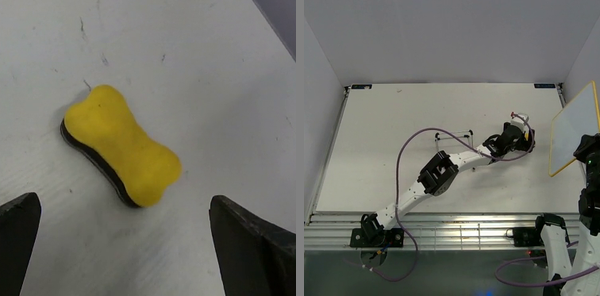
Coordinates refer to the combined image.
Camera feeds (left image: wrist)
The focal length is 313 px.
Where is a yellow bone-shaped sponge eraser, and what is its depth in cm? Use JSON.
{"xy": [121, 143], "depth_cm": 17.6}
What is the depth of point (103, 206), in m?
0.183
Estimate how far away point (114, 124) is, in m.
0.176
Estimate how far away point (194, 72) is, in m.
0.232
